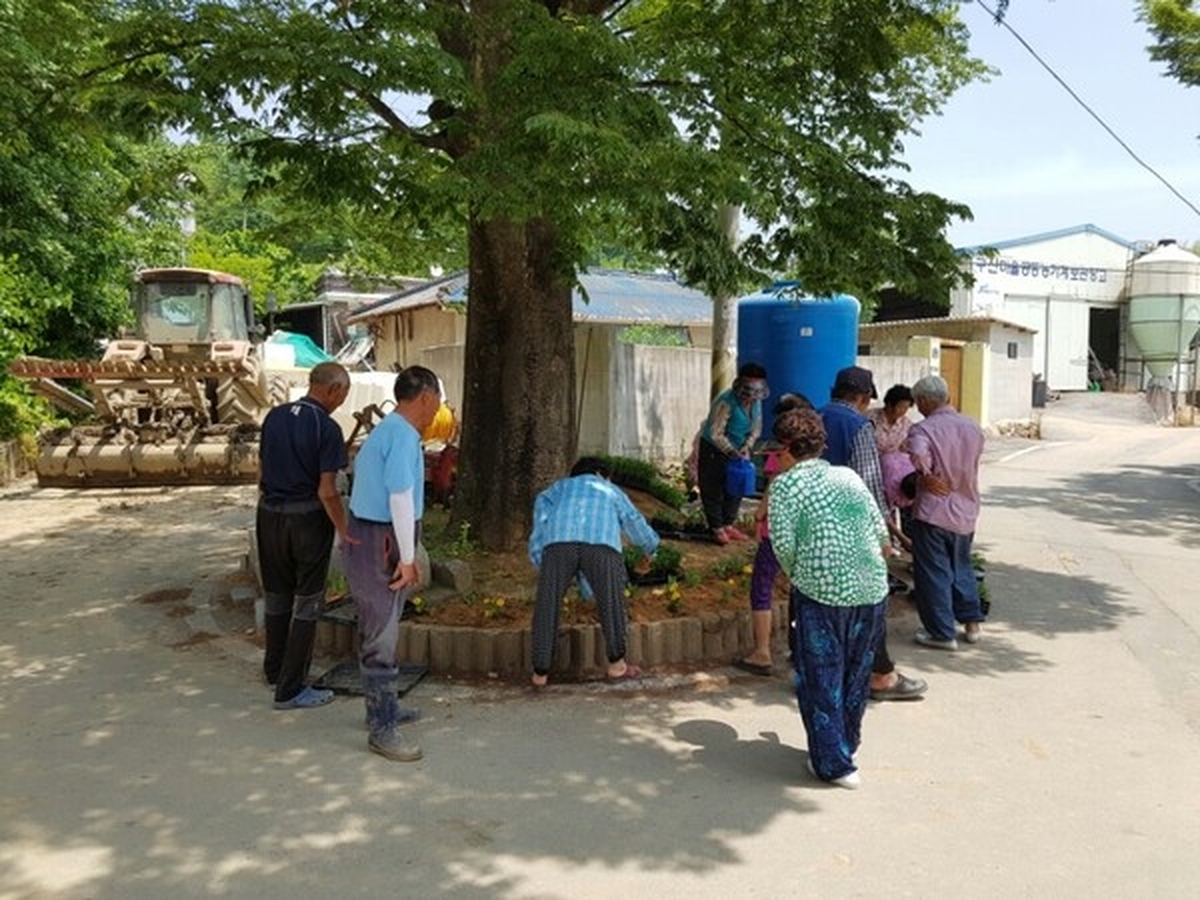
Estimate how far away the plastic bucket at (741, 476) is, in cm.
760.2
